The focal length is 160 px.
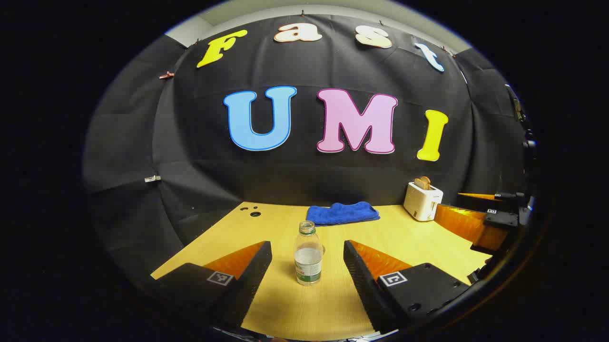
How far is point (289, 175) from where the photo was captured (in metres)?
0.664

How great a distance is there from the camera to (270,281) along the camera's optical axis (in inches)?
11.45

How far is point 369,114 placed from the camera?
54.2 centimetres

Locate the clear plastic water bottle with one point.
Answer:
(308, 254)

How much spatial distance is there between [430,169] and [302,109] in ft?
2.277

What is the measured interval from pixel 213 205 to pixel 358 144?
2.626 ft

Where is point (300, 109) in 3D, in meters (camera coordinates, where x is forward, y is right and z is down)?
(0.554, -0.015, -0.286)

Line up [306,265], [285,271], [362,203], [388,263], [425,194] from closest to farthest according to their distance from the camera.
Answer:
1. [388,263]
2. [306,265]
3. [285,271]
4. [425,194]
5. [362,203]

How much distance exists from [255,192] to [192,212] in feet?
1.289

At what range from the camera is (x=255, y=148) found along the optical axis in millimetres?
614

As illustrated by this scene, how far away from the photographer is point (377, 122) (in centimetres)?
55.2

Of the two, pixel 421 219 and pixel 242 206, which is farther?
pixel 242 206

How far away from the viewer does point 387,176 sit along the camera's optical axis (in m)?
0.646

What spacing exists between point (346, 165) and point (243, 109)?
0.520 m

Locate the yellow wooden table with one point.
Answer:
(285, 308)

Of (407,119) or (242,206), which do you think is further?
(242,206)

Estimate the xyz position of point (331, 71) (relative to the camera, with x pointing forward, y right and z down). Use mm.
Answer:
(484, 109, -472)

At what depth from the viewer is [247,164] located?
25.63 inches

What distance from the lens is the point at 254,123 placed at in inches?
22.73
